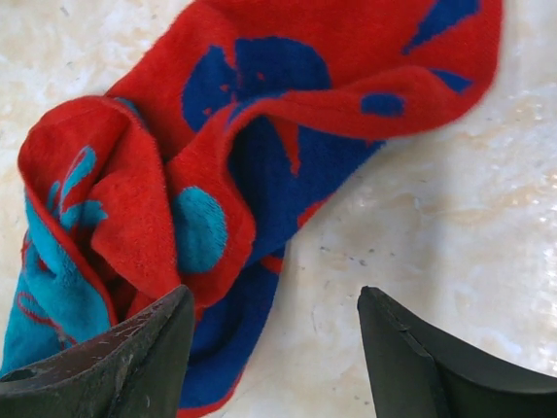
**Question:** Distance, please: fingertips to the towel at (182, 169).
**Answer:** Roughly 3.5 in.

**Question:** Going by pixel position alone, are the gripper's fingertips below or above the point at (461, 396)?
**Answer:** Above.

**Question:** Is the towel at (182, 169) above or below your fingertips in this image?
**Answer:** Above.

